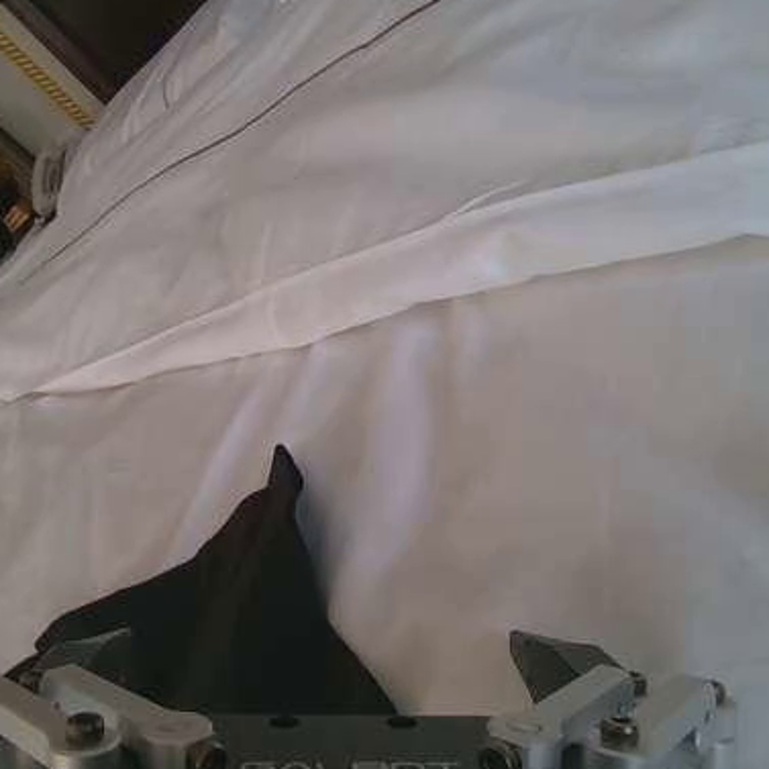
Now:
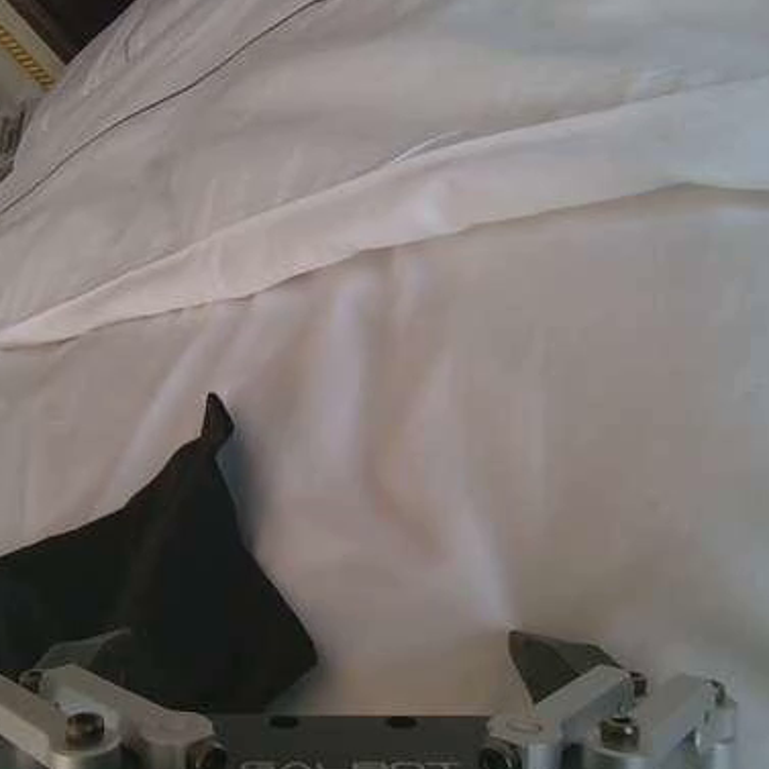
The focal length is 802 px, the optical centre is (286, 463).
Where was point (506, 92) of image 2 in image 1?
[565, 144]
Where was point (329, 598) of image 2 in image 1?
[408, 662]
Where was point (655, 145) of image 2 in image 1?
[726, 197]
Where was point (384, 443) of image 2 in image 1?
[456, 501]
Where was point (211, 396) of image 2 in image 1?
[279, 448]
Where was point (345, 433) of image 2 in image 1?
[415, 490]
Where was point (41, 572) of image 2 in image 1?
[113, 629]
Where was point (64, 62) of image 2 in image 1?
[102, 102]
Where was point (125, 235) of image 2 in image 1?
[178, 284]
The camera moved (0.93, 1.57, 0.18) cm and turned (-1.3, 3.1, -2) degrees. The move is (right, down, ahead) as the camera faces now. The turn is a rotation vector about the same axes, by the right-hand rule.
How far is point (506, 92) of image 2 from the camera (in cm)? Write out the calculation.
Match in image 1: (565, 144)
Lens distortion: small
With the camera's turn undone = (565, 144) rotated by (1.3, -3.1, 2) degrees = (531, 138)
Disparity in y = 138 − 92 = 46 px
Pixels from centre = 138 − 463 = -325 px
Depth = (focal length × move down − pixels from centre × move ahead) / disparity = (802 × 1.57 − (-325) × 0.18) / 46 = (1259.14 − (-58.5)) / 46 = 1317.64 / 46 = 28.6 cm
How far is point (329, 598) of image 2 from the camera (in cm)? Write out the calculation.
Match in image 1: (408, 662)
Lens distortion: small
With the camera's turn undone = (408, 662) rotated by (1.3, -3.1, 2) degrees = (357, 645)
Disparity in y = 645 − 598 = 47 px
Pixels from centre = 645 − 463 = 182 px
Depth = (focal length × move down − pixels from centre × move ahead) / disparity = (802 × 1.57 − 182 × 0.18) / 47 = (1259.14 − 32.76) / 47 = 1226.38 / 47 = 26.1 cm
